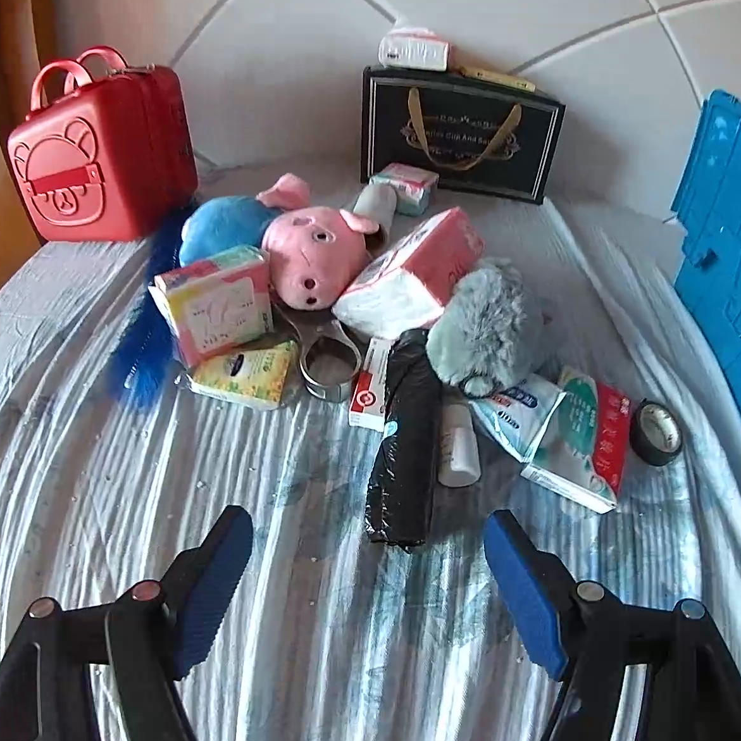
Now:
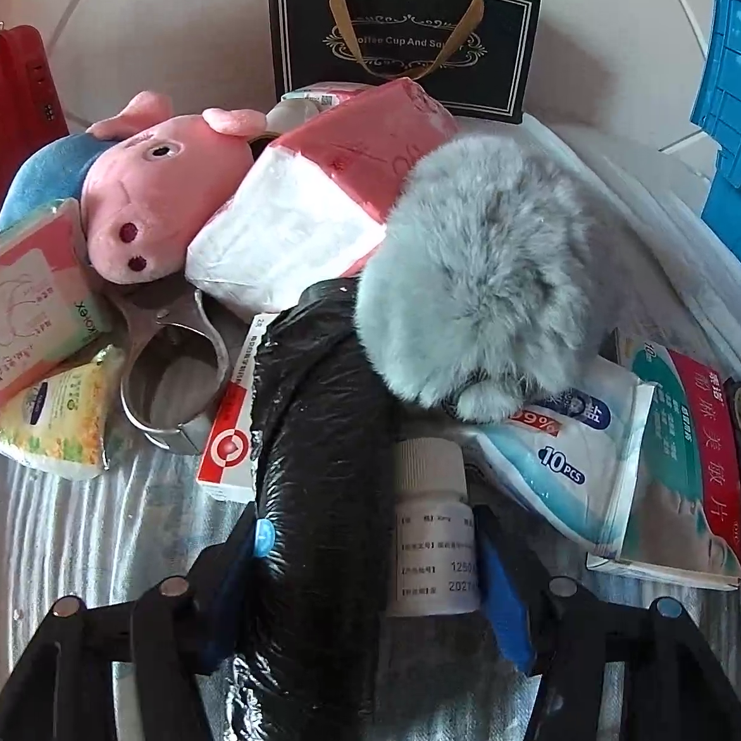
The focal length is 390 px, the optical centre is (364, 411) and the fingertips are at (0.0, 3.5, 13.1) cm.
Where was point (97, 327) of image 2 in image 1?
[270, 328]
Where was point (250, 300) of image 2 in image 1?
[368, 330]
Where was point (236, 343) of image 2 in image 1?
[362, 350]
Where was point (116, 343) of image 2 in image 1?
[293, 340]
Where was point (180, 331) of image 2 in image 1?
[327, 339]
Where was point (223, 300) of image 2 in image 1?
[351, 327]
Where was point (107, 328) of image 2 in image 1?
[274, 330]
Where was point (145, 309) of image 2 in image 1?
[306, 324]
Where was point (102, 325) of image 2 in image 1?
[272, 328]
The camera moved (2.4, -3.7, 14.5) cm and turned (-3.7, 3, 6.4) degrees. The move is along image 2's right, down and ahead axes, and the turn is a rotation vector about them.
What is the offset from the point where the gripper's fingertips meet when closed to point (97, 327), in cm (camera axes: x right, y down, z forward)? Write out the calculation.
Match in image 1: (270, 328)
Lens distortion: too large to triangulate
Depth ≈ 14.6 cm
Right of the camera ≈ -12.3 cm
Down from the camera ≈ -3.9 cm
Offset = (right, down, depth) - fingertips = (-12.3, -3.9, 14.6) - (0.0, 3.5, 13.1) = (-12.3, -7.4, 1.5) cm
Between the fingers? no
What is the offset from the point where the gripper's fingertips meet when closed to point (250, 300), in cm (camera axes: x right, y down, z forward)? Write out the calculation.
Match in image 1: (368, 330)
Lens distortion: too large to triangulate
Depth ≈ 14.1 cm
Right of the camera ≈ -4.4 cm
Down from the camera ≈ -4.3 cm
Offset = (right, down, depth) - fingertips = (-4.4, -4.3, 14.1) - (0.0, 3.5, 13.1) = (-4.4, -7.8, 1.0) cm
Between the fingers? no
